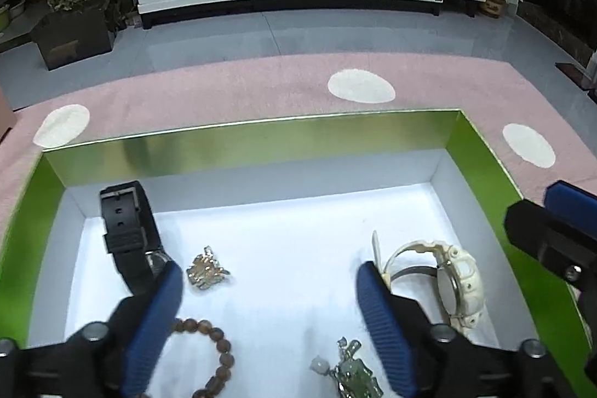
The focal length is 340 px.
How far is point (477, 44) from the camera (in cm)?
145.5
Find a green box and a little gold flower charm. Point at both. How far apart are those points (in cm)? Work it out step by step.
Green box: pixel (16, 227), depth ≈ 14.4 cm
Little gold flower charm: pixel (206, 268), depth ≈ 19.0 cm
Difference in the image plane ≈ 10.4 cm
Depth difference = 19.0 - 14.4 = 4.6 cm
Total distance = √(difference in the image plane² + depth difference²) = √(10.4² + 4.6²) = 11.4 cm
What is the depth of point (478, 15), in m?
1.784
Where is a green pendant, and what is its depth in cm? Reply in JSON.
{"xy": [353, 378], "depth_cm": 15.0}
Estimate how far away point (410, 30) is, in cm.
149.7
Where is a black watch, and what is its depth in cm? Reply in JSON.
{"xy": [134, 238], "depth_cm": 15.7}
